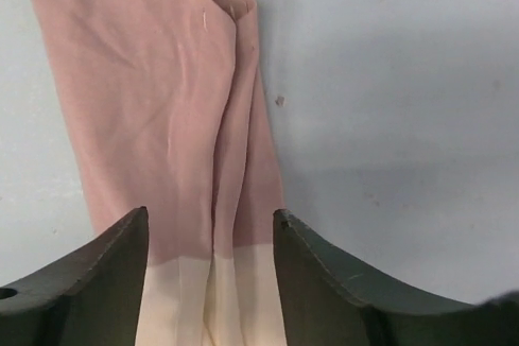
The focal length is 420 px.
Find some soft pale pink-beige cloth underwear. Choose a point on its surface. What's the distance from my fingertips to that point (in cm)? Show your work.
Where the fingertips would meet: at (209, 217), depth ≈ 14.9 cm
Soft pale pink-beige cloth underwear: at (148, 14), depth ≈ 16.7 cm
Forward = object depth - fingertip depth = 16.7 - 14.9 = 1.8 cm
Right of the fingertips ≈ -2.5 cm
Down from the fingertips ≈ -8.0 cm
Straight-line distance = √(forward² + right² + down²) = √(1.8² + (-2.5)² + (-8.0)²) = 8.6 cm
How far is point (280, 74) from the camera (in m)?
0.18
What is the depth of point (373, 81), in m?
0.17
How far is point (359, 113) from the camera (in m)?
0.18
